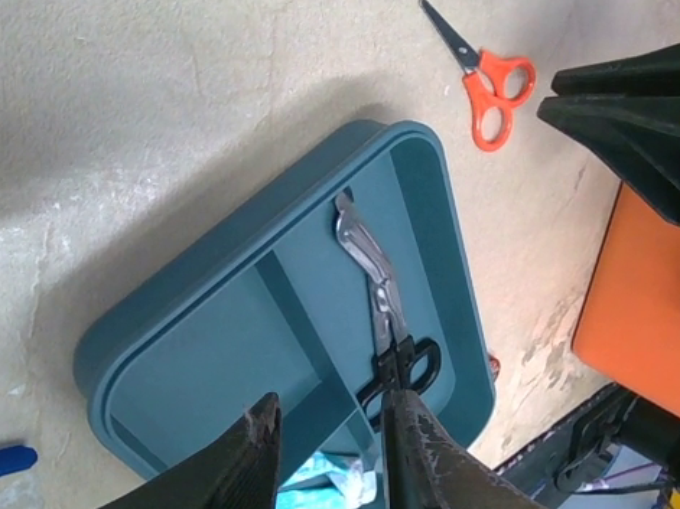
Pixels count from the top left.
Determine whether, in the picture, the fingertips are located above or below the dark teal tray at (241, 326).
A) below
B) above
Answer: A
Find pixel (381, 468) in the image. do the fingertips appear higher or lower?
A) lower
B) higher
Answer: B
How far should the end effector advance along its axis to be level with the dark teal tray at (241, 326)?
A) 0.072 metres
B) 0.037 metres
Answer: A
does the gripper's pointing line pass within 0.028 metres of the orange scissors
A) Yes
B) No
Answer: B
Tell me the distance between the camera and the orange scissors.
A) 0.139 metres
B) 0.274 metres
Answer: B
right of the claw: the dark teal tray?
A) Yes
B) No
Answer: B
